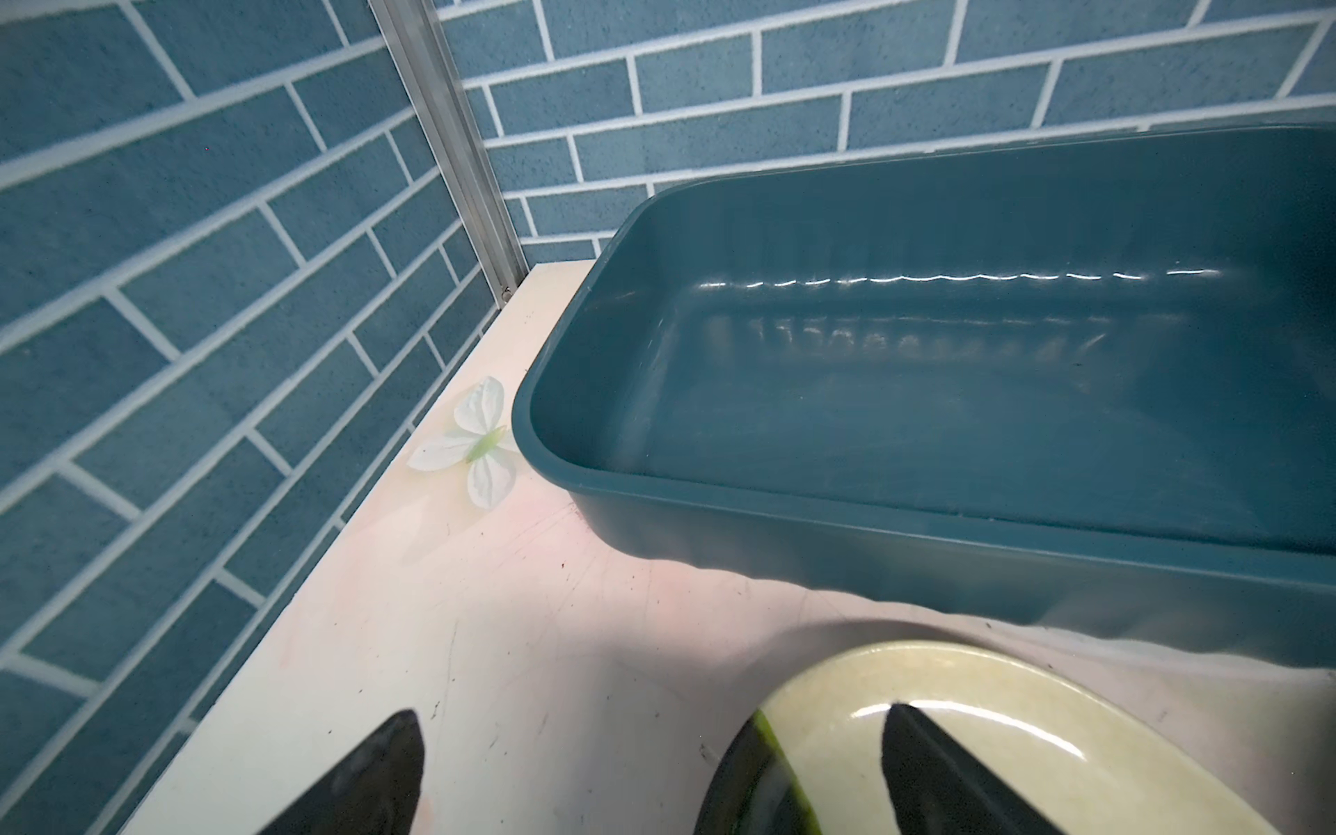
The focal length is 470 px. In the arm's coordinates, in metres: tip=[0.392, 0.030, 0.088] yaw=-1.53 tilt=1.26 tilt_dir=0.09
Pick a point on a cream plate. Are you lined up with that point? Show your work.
Cream plate: pixel (1078, 758)
Where the gripper would land if lowered straight down: (684, 815)
Offset right in the image ≈ 0.122 m
Offset up in the image ≈ 0.008 m
Image right, in the arm's axes = (cos(yaw), sin(yaw)) = (cos(-1.53), sin(-1.53)) = (0.041, -0.999)
Image up, in the arm's axes = (-sin(yaw), cos(yaw)) = (0.999, 0.041)
Move = offset right × image right + offset up × image up = 0.122 × (0.041, -0.999) + 0.008 × (0.999, 0.041) = (0.013, -0.122) m
New position = tip + move = (0.392, 0.030) + (0.013, -0.122) = (0.405, -0.092) m
Distance to move = √(0.013² + (-0.122)²) = 0.123 m
Lined up (within 0.02 m)? 0.123 ≥ 0.02, so no
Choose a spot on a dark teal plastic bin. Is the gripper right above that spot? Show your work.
Dark teal plastic bin: pixel (967, 384)
Where the gripper would land if lowered straight down: (684, 815)
Offset right in the image ≈ 0.160 m
Offset up in the image ≈ 0.164 m
Image right, in the arm's axes = (cos(yaw), sin(yaw)) = (cos(-1.53), sin(-1.53)) = (0.041, -0.999)
Image up, in the arm's axes = (-sin(yaw), cos(yaw)) = (0.999, 0.041)
Move = offset right × image right + offset up × image up = 0.160 × (0.041, -0.999) + 0.164 × (0.999, 0.041) = (0.170, -0.153) m
New position = tip + move = (0.392, 0.030) + (0.170, -0.153) = (0.562, -0.123) m
Distance to move = √(0.170² + (-0.153)²) = 0.229 m
Lined up (within 0.02 m)? 0.229 ≥ 0.02, so no
